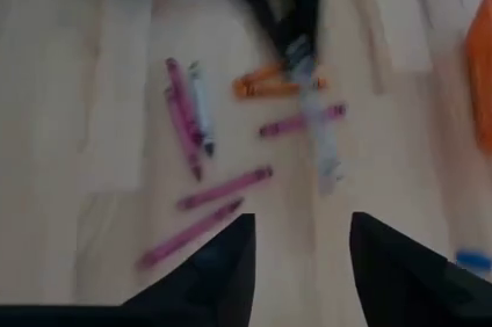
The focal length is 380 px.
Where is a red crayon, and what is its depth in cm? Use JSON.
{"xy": [173, 67], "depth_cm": 34.8}
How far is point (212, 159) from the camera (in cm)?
31.9
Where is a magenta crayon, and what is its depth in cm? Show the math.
Location: (188, 235)
Opposite edges: (139, 266), (243, 201)
Size in pixels = sqrt((243 - 139)^2 + (266 - 201)^2) = 123 px
Actual size: about 9.4 cm
Distance from the camera = focal length * actual size / size in pixels = 380 * 9.4 / 123 = 29.0 cm
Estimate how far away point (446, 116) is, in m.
0.344
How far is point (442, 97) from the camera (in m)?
0.351
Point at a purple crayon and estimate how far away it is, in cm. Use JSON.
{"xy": [289, 125], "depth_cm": 32.8}
